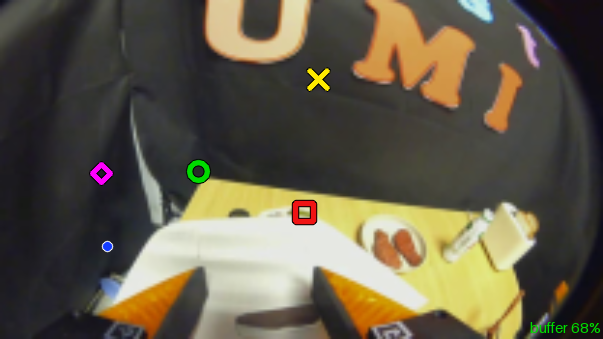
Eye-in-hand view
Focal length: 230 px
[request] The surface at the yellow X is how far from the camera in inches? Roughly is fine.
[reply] ~22 inches
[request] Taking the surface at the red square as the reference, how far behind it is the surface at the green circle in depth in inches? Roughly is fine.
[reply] ~11 inches
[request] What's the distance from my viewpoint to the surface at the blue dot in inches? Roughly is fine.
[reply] ~23 inches
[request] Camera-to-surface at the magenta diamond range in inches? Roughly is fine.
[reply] ~21 inches
